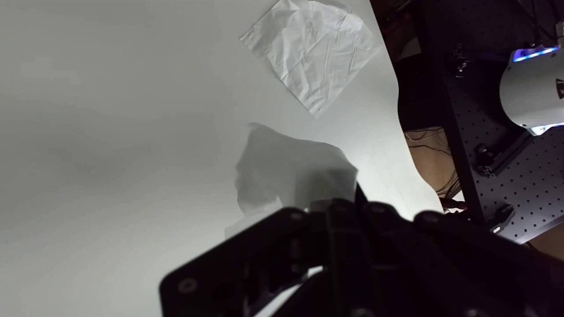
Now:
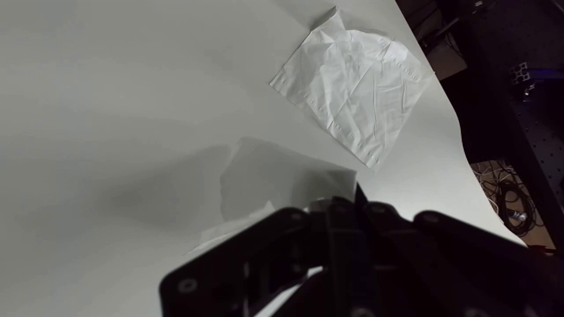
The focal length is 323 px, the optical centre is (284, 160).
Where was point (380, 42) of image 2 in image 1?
[338, 13]
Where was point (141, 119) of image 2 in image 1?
[139, 55]
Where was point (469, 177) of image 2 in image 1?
[397, 133]
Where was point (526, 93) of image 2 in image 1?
[460, 70]
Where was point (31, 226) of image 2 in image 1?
[61, 118]
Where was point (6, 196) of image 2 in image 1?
[46, 96]
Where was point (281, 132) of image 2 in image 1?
[244, 77]
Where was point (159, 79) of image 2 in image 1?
[155, 26]
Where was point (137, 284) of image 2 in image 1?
[128, 168]
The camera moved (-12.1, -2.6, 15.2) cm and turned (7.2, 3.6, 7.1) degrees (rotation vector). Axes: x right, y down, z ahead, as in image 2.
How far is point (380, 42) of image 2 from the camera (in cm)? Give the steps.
In image 1: (338, 13)
Lens distortion: small
Without the rotation = (338, 13) rotated by (-7.2, -3.6, -7.1) degrees = (300, 56)
Shift in x = 300 - 380 = -80 px
Pixels from centre = 300 - 284 = 16 px
Depth = (focal length * move right - pixels from centre * move ahead) / shift = (323 * (-12.1) - 16 * 15.2) / (-80) = (-3908.3 - 243.2) / (-80) = -4151.5 / (-80) = 51.9 cm
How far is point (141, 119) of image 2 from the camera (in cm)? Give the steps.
In image 1: (139, 55)
Lens distortion: small
Without the rotation = (139, 55) rotated by (-7.2, -3.6, -7.1) degrees = (109, 115)
Shift in x = 109 - 141 = -32 px
Pixels from centre = 109 - 284 = -175 px
Depth = (focal length * move right - pixels from centre * move ahead) / shift = (323 * (-12.1) - (-175) * 15.2) / (-32) = (-3908.3 - (-2660)) / (-32) = -1248.3 / (-32) = 39.0 cm
